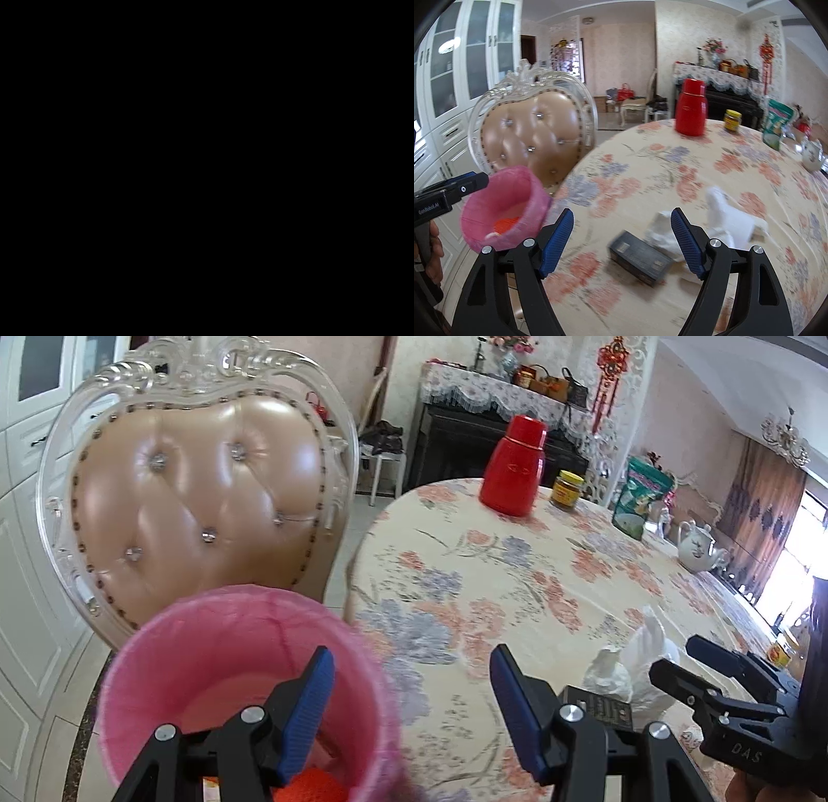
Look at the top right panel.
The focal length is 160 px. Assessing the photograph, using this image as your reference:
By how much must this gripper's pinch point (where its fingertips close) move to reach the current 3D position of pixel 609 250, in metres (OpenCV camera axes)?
(-0.019, 0.073, 0.072)

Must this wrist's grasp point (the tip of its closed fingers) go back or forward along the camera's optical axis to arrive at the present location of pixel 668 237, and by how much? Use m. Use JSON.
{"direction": "forward", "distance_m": 0.070}

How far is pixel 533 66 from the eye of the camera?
0.448 m

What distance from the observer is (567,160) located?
0.603 m

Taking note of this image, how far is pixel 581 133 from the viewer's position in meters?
0.591

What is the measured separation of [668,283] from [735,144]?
61.9 centimetres

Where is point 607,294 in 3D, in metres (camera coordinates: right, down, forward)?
(-0.021, 0.170, 0.171)

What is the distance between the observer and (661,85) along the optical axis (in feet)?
7.633

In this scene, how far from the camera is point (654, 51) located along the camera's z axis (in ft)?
9.630

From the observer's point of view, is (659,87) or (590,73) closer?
(659,87)

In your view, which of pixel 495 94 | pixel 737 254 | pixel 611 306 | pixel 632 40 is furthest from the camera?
pixel 632 40

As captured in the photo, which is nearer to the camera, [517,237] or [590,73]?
[517,237]

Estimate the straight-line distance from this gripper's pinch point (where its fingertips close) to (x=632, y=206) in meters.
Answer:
0.187

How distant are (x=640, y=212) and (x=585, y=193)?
0.129 meters

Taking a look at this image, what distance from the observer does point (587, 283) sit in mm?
184

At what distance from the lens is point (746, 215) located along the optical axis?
189 mm

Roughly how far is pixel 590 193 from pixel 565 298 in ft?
0.749

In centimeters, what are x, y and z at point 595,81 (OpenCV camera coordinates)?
(-70.2, -232.7, 365.0)

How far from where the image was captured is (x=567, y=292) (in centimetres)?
16.8

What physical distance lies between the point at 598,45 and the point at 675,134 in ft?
13.026

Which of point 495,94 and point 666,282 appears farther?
point 495,94

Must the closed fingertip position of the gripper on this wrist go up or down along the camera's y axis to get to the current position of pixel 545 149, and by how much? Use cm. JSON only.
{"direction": "up", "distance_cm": 11.5}

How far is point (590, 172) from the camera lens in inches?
16.20

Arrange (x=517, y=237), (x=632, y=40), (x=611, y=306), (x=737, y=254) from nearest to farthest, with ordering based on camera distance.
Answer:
1. (x=737, y=254)
2. (x=611, y=306)
3. (x=517, y=237)
4. (x=632, y=40)

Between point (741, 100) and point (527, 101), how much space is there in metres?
2.740

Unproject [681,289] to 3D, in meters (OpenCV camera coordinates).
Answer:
(0.084, 0.168, 0.169)

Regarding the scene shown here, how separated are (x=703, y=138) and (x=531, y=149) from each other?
67.4 cm
